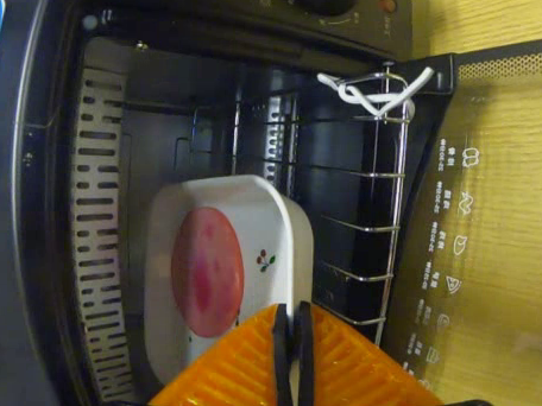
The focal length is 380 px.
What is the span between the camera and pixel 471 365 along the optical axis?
6.51 inches

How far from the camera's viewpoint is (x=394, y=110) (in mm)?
149

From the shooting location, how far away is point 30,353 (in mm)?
466

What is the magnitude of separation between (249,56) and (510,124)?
0.129 metres

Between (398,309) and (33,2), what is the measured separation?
675 millimetres

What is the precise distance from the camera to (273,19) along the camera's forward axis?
137 mm

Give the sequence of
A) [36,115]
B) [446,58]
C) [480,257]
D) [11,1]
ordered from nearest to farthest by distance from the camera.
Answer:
[36,115]
[446,58]
[480,257]
[11,1]

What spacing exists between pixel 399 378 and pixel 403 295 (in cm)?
12.5

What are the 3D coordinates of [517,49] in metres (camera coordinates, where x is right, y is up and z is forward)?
(0.093, 0.064, 0.111)

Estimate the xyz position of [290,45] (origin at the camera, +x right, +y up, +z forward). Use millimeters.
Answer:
(7, 75, 147)

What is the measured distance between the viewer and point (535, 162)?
0.145 m

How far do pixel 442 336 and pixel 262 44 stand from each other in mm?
193

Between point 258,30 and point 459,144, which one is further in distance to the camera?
point 459,144

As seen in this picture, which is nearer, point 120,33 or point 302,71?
point 120,33

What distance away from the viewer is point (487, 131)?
0.167m

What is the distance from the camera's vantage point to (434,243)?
0.196 metres

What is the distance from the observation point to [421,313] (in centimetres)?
19.9
